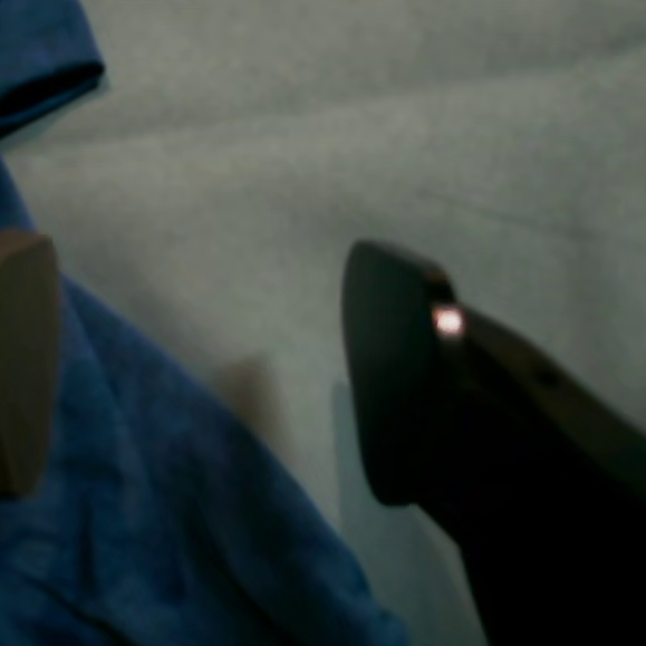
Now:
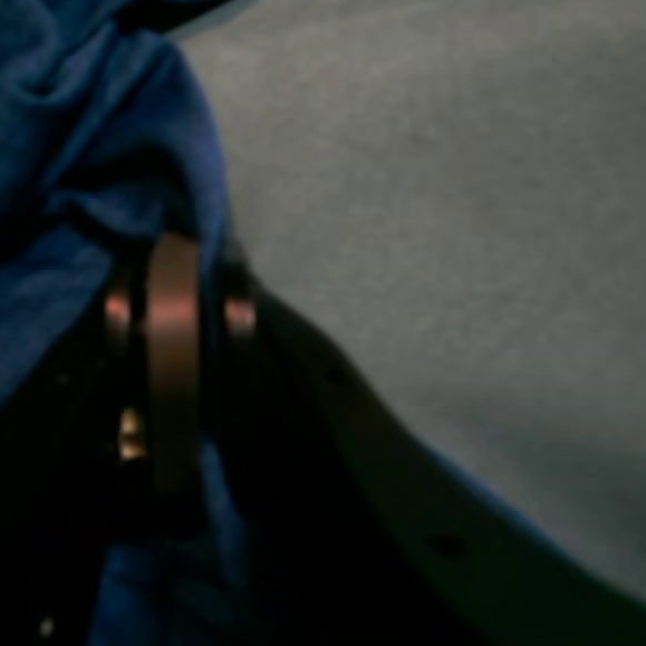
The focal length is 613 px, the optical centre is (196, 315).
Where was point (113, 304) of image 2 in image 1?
moved
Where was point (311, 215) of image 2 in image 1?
[100, 293]
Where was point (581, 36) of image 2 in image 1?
[284, 163]
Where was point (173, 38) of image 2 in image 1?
out of view
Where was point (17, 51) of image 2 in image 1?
out of view
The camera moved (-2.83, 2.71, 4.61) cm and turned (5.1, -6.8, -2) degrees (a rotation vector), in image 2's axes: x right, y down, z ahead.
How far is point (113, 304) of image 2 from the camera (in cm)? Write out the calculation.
In image 1: it moved, so can't triangulate
Depth by eye ≈ 9.2 cm
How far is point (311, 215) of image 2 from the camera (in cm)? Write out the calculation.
In image 1: (100, 293)
Lens distortion: small
Without the rotation = (100, 293) rotated by (-5.1, 6.8, 2) degrees = (173, 346)
Disparity in x = 173 − 311 = -138 px
Pixels from centre = 173 − 196 = -23 px
Depth = (focal length × move right − pixels from centre × move ahead) / disparity = (613 × (-2.83) − (-23) × 4.61) / (-138) = (-1734.79 − (-106.03)) / (-138) = -1628.76 / (-138) = 11.8 cm
